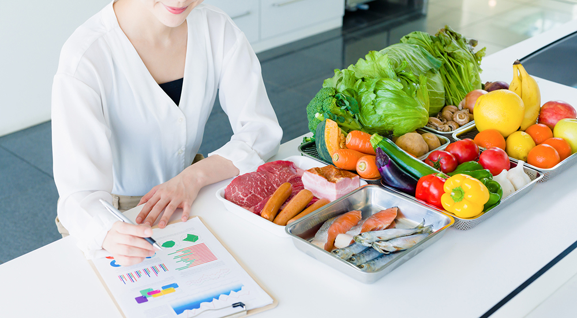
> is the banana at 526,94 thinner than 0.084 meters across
Yes.
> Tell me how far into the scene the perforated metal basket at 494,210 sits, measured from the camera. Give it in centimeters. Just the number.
140.3
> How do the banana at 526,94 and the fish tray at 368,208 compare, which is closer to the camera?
fish tray
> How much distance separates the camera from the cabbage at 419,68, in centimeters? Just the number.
177.4
